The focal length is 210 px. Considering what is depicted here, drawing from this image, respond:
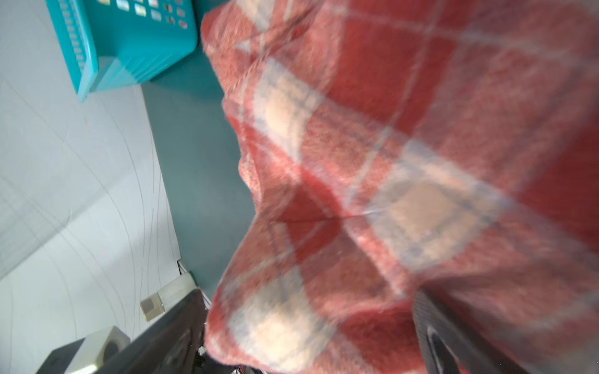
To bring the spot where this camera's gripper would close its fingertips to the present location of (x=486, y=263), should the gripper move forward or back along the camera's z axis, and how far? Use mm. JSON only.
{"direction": "back", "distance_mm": 19}

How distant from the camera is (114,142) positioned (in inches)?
19.04

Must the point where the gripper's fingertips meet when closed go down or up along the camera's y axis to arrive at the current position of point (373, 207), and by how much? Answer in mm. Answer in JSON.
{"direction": "up", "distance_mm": 38}

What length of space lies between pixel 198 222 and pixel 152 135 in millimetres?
274

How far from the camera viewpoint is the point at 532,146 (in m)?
0.07

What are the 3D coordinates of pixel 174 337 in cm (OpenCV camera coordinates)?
(-4.7, 5.2, 7.4)

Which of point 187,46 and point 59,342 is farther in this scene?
point 59,342

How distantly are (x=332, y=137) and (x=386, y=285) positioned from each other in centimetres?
7.0

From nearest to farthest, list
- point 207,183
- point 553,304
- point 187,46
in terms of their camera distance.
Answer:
point 553,304 < point 187,46 < point 207,183

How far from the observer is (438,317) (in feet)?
0.25

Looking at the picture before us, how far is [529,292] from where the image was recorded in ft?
0.23

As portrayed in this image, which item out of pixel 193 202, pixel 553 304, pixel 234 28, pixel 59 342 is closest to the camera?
pixel 553 304

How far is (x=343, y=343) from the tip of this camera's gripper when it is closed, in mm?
25

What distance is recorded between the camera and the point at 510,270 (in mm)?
72

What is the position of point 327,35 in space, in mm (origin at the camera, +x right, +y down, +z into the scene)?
(9, -62, 95)

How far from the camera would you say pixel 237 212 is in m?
0.29

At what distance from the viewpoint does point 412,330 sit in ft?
0.31

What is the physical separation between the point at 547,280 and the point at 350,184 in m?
0.07

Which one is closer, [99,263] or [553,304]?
[553,304]

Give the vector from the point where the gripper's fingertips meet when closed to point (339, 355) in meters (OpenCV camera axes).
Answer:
(0.016, 0.022, -0.001)

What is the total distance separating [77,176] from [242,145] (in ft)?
1.76

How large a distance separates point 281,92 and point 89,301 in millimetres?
713

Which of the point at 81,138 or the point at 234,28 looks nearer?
the point at 234,28

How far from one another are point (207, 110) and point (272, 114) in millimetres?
208

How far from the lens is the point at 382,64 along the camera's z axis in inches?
3.36

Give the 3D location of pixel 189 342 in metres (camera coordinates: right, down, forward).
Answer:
(-0.047, 0.060, 0.084)

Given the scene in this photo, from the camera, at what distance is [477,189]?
0.08 metres
